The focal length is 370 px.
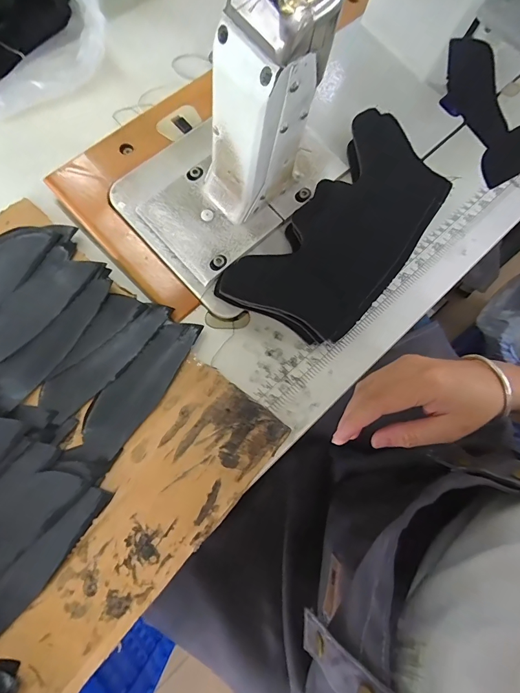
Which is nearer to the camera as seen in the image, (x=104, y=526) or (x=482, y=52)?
(x=104, y=526)

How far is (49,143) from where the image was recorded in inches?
15.93

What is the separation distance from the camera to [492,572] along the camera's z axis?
22.7cm

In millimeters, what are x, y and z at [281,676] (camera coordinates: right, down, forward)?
(22, 352, 394)

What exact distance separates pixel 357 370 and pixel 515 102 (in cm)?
39.5

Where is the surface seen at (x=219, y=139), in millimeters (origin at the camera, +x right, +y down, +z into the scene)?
(-32, -164, 293)

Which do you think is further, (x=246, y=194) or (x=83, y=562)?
(x=246, y=194)

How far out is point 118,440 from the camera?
0.991 feet

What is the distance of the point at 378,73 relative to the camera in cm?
44.7

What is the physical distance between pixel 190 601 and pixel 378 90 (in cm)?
65.3

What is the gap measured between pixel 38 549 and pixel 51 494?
3.8cm

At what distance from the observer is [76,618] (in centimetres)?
26.5

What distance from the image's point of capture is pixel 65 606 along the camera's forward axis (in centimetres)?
26.6

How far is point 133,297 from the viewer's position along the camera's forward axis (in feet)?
1.11

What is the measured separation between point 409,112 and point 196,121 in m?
0.27

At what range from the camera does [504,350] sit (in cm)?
52.5

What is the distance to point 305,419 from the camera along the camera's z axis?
316 millimetres

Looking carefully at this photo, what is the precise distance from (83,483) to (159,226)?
234mm

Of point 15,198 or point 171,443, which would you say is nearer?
point 171,443

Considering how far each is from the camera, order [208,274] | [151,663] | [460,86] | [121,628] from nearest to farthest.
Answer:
[121,628] < [208,274] < [460,86] < [151,663]

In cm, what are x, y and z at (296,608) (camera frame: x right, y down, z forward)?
(4.1, 29.4, 41.4)

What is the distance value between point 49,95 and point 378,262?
1.347 ft

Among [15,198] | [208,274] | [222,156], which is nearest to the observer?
[222,156]
